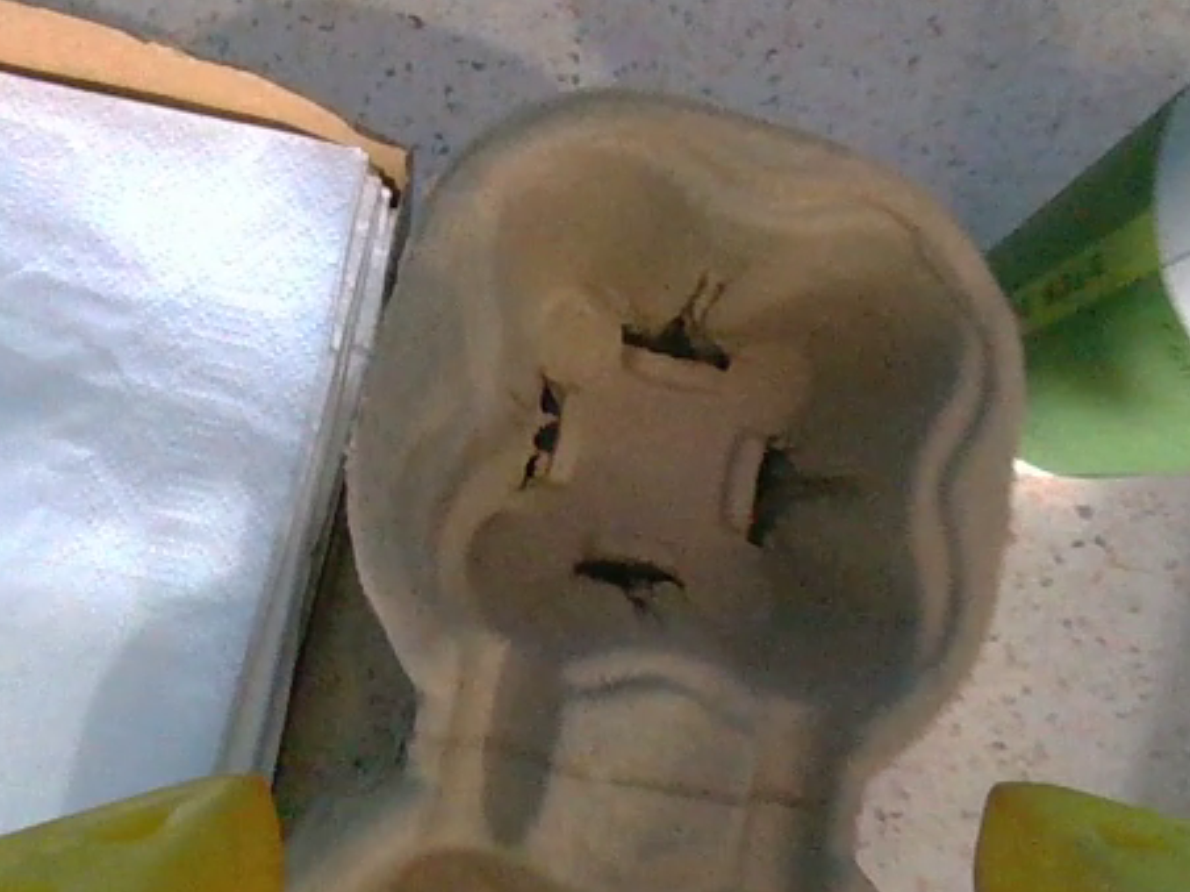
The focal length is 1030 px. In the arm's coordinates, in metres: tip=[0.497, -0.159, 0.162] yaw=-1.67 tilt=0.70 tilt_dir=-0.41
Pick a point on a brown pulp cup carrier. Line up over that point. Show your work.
Brown pulp cup carrier: at (664, 488)
Spot straight below the gripper: (526, 766)
Offset right in the image: about 0.031 m
Offset up in the image: about 0.048 m
Image right, in the arm's axes = (cos(yaw), sin(yaw)) = (cos(-1.67), sin(-1.67)) = (-0.099, -0.995)
Image up, in the arm's axes = (-sin(yaw), cos(yaw)) = (0.995, -0.099)
Move = offset right * image right + offset up * image up = 0.031 * (-0.099, -0.995) + 0.048 * (0.995, -0.099) = (0.045, -0.036) m
Goal = tip + move = (0.497, -0.159) + (0.045, -0.036) = (0.542, -0.195) m
Distance to move = sqrt(0.045^2 + (-0.036)^2) = 0.058 m
Lined up already (within 0.02 m)? 0.058 >= 0.02, so no
